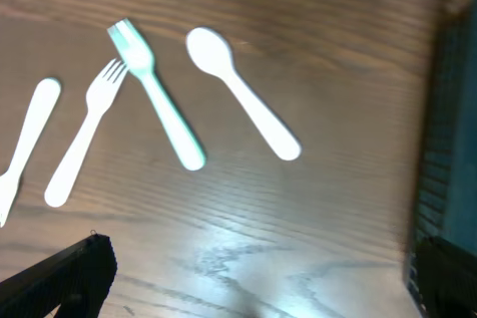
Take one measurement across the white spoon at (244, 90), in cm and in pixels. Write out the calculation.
Real span: about 16.1 cm
Edge pixels: (191, 31), (300, 152)
Apparent span = sqrt((300 - 191)^2 + (152 - 31)^2) = 163 px
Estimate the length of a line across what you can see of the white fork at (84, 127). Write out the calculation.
Real span: about 16.1 cm
Edge pixels: (49, 204), (116, 61)
Apparent span = sqrt((116 - 49)^2 + (204 - 61)^2) = 158 px
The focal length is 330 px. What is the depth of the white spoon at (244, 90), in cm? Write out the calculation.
Depth = focal length * real span / apparent span = 330 * 16.1 / 163 = 32.6 cm
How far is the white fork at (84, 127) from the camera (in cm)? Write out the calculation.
Depth = focal length * real span / apparent span = 330 * 16.1 / 158 = 33.6 cm
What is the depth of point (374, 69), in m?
0.319
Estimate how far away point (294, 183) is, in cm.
32.4
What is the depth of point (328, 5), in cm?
31.8
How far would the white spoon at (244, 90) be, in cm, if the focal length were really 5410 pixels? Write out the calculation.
Depth = focal length * real span / apparent span = 5410 * 16.1 / 163 = 534.4 cm
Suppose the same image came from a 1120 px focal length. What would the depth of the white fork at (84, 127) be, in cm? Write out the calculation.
Depth = focal length * real span / apparent span = 1120 * 16.1 / 158 = 114.1 cm
